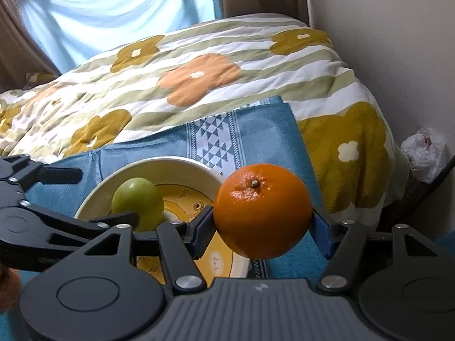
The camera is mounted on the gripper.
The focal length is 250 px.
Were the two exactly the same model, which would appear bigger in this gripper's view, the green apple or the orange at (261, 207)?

The orange

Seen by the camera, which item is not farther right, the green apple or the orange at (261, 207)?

The green apple

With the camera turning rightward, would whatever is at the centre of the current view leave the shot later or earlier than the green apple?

Later

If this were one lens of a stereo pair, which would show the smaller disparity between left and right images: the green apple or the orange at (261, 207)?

The green apple

